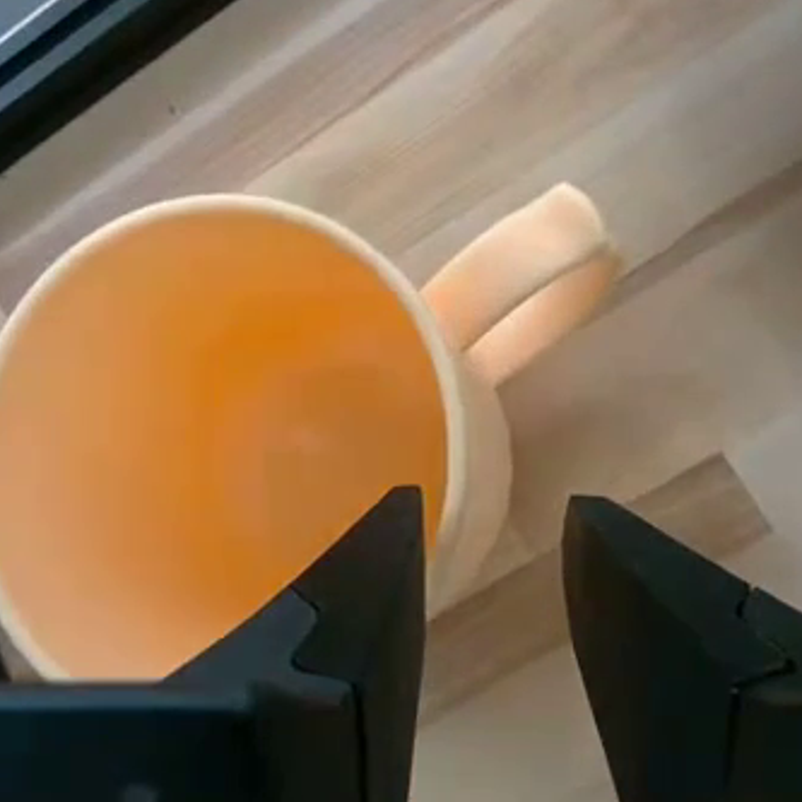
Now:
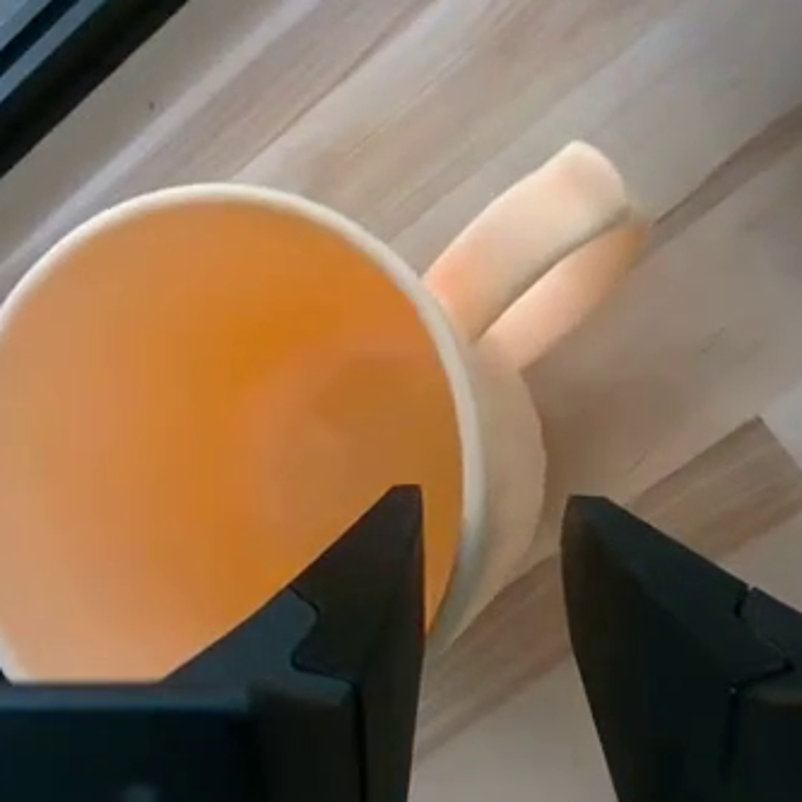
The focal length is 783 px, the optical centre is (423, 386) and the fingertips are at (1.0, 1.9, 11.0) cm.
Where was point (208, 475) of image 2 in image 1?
[208, 466]
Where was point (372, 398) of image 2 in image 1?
[364, 404]
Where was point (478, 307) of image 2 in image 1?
[468, 322]
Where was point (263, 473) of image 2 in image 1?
[257, 468]
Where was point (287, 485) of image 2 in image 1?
[278, 481]
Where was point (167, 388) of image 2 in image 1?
[182, 382]
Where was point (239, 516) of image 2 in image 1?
[232, 508]
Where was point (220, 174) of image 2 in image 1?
[236, 181]
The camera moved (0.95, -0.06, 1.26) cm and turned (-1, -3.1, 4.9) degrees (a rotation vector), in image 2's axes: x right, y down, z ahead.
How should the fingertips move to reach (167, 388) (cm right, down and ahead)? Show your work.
In image 1: (182, 382)
Lens distortion: small
Without the rotation = (182, 382) rotated by (1, 3.1, -4.9) degrees = (228, 387)
Disparity in x = 228 - 167 = 61 px
Pixels from centre = 228 - 423 = -195 px
Depth = (focal length * move right - pixels from centre * move ahead) / disparity = (783 * 0.95 - (-195) * 1.26) / 61 = (743.85 - (-245.7)) / 61 = 989.55 / 61 = 16.2 cm
Right of the camera = (x - centre x) * depth / focal length = (167 - 423) * 16.2 / 783 = -5.3 cm
Down from the camera = (y - centre y) * depth / focal length = (388 - 386) * 16.2 / 783 = 0.0 cm
From the fingertips = (right, down, depth) - fingertips = (-5.3, 0.0, 16.2) - (1.0, 1.9, 11.0) = (-6.3, -1.9, 5.2) cm
Between the fingers? no
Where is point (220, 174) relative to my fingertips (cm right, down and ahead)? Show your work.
In image 1: (236, 181)
Lens distortion: small
Without the rotation = (236, 181) rotated by (1, 3.1, -4.9) degrees = (262, 184)
Disparity in x = 262 - 220 = 42 px
Pixels from centre = 262 - 423 = -161 px
Depth = (focal length * move right - pixels from centre * move ahead) / disparity = (783 * 0.95 - (-161) * 1.26) / 42 = (743.85 - (-202.86)) / 42 = 946.71 / 42 = 22.5 cm
Right of the camera = (x - centre x) * depth / focal length = (220 - 423) * 22.5 / 783 = -5.8 cm
Down from the camera = (y - centre y) * depth / focal length = (174 - 386) * 22.5 / 783 = -6.1 cm
From the fingertips = (right, down, depth) - fingertips = (-5.8, -6.1, 22.5) - (1.0, 1.9, 11.0) = (-6.8, -8.0, 11.5) cm
Between the fingers? no
